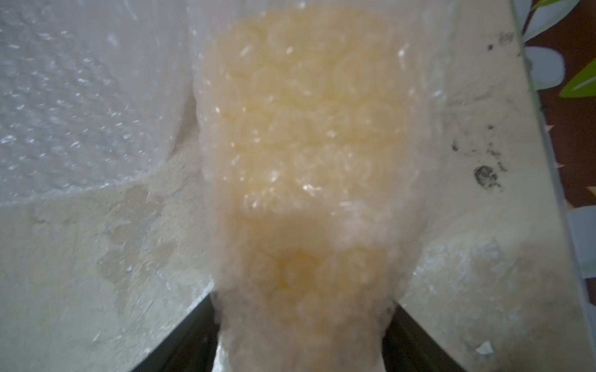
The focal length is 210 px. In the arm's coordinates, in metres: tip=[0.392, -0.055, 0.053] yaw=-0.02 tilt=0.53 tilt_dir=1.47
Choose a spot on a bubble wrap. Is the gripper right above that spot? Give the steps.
Bubble wrap: pixel (96, 66)
Where the gripper would land: (294, 273)
Gap right in the image: about -0.126 m
Gap up in the image: about 0.121 m
Image right, in the arm's axes = (cos(yaw), sin(yaw)) = (cos(-0.02), sin(-0.02)) = (1.000, -0.020)
Image up, in the arm's axes = (-sin(yaw), cos(yaw)) = (0.020, 1.000)
Move = gap right * image right + gap up * image up = -0.126 * (1.000, -0.020) + 0.121 * (0.020, 1.000) = (-0.124, 0.124) m
Goal = tip + move = (0.392, -0.055) + (-0.124, 0.124) = (0.268, 0.069) m
Distance to move = sqrt((-0.124)^2 + 0.124^2) = 0.175 m
Lined up (within 0.02 m)? 0.175 >= 0.02, so no
